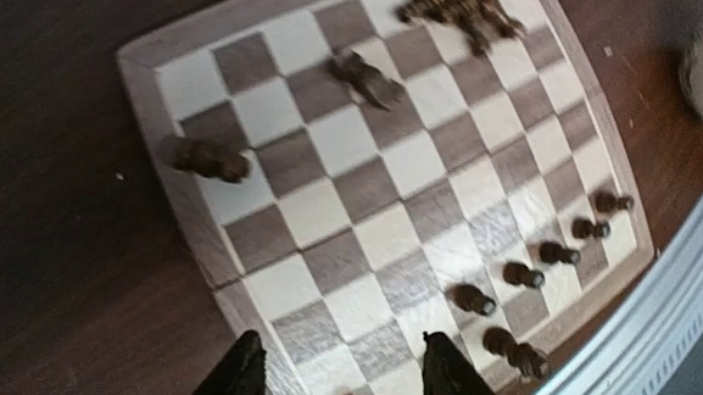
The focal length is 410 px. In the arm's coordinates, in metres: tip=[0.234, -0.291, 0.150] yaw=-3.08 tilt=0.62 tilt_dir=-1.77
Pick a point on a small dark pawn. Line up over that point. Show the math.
Small dark pawn: pixel (586, 229)
Spot straight below the gripper: (304, 278)
Offset right in the image ~ 0.178 m
Offset up in the image ~ 0.020 m
Image right, in the arm's axes = (cos(yaw), sin(yaw)) = (cos(-3.08), sin(-3.08)) = (-0.998, -0.062)
Image up, in the arm's axes = (-sin(yaw), cos(yaw)) = (0.062, -0.998)
Move = offset right * image right + offset up * image up = 0.178 * (-0.998, -0.062) + 0.020 * (0.062, -0.998) = (-0.176, -0.031) m
Target = tip + move = (0.234, -0.291) + (-0.176, -0.031) = (0.058, -0.322) m
Length of the move = sqrt((-0.176)**2 + (-0.031)**2) = 0.179 m
Already lined up (within 0.02 m)? 0.179 >= 0.02, so no
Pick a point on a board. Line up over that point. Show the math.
Board: pixel (369, 209)
Spot straight below the gripper: (304, 278)
Offset right in the image ~ 0.034 m
Offset up in the image ~ 0.037 m
Image right, in the arm's axes = (cos(yaw), sin(yaw)) = (cos(-3.08), sin(-3.08)) = (-0.998, -0.062)
Image up, in the arm's axes = (-sin(yaw), cos(yaw)) = (0.062, -0.998)
Move = offset right * image right + offset up * image up = 0.034 * (-0.998, -0.062) + 0.037 * (0.062, -0.998) = (-0.032, -0.039) m
Target = tip + move = (0.234, -0.291) + (-0.032, -0.039) = (0.202, -0.330) m
Length of the move = sqrt((-0.032)**2 + (-0.039)**2) = 0.050 m
Already lined up (within 0.02 m)? 0.050 >= 0.02, so no
